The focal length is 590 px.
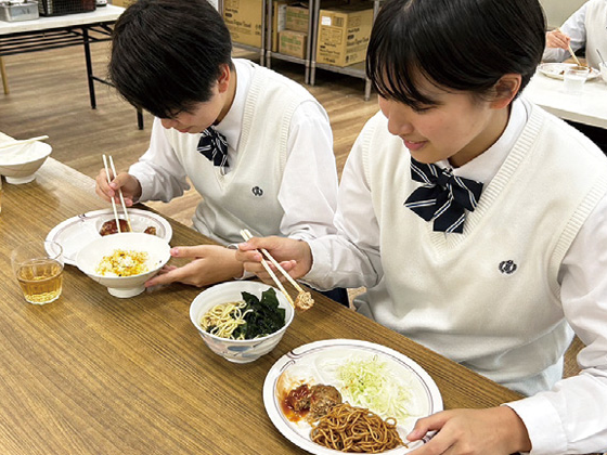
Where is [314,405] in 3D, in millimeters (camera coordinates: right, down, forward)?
(18, 286, 951)

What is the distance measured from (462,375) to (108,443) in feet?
1.89

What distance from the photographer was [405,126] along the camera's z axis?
959 millimetres

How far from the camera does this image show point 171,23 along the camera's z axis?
117cm

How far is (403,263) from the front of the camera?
125cm

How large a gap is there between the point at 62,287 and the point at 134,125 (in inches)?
140

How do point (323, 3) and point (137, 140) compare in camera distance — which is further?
point (323, 3)

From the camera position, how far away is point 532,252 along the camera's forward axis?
1.07 meters

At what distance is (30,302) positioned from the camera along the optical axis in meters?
1.17

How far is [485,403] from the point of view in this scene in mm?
948

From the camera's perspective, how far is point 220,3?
6.05 m

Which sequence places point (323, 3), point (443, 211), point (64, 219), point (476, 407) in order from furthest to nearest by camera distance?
point (323, 3)
point (64, 219)
point (443, 211)
point (476, 407)

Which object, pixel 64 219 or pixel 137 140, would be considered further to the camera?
pixel 137 140

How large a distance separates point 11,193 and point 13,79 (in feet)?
15.0

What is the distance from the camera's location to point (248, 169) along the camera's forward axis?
158cm

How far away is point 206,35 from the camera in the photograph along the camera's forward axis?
1208 millimetres

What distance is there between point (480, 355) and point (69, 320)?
816 millimetres

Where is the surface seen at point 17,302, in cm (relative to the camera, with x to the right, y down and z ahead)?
(-57, 15, 117)

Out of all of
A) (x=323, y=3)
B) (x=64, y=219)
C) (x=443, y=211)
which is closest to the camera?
(x=443, y=211)

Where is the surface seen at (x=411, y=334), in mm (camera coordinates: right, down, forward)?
(234, 231, 1285)

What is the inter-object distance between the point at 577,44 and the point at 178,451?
3.53 meters

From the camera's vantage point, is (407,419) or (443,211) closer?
(407,419)

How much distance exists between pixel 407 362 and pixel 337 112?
163 inches
